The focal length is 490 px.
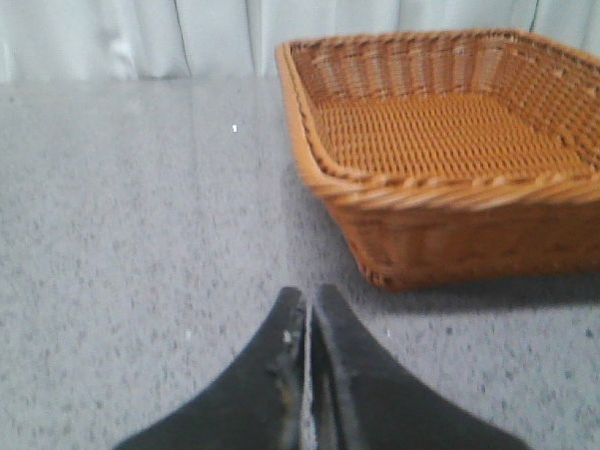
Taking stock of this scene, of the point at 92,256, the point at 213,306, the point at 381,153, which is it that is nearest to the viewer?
the point at 213,306

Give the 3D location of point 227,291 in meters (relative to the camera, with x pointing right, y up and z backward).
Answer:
(-0.036, -0.033, -0.243)

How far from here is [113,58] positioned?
1.975 ft

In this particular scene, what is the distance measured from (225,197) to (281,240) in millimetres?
70

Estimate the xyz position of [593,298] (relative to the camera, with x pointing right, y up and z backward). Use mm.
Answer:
(137, -34, -232)

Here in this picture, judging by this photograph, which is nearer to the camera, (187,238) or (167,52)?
(187,238)

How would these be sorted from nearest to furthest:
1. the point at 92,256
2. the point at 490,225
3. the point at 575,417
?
1. the point at 575,417
2. the point at 490,225
3. the point at 92,256

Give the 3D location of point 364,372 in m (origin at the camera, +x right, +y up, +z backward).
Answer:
(0.010, -0.022, -0.076)

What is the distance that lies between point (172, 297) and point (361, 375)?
18.0 centimetres

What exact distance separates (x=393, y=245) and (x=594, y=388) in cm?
9.0

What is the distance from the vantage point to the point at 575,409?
0.18m

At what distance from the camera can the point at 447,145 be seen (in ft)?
1.22

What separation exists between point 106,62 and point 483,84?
0.44 metres

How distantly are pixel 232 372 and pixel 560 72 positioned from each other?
1.342ft

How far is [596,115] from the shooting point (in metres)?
0.34

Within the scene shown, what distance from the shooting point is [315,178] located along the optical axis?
0.638ft

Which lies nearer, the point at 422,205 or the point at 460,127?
the point at 422,205

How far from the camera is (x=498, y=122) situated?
40.8 centimetres

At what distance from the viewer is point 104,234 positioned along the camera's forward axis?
0.961ft

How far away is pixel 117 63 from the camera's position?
0.60 meters

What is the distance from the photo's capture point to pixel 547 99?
39.6cm

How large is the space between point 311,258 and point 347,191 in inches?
3.35

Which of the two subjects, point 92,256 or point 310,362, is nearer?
point 310,362
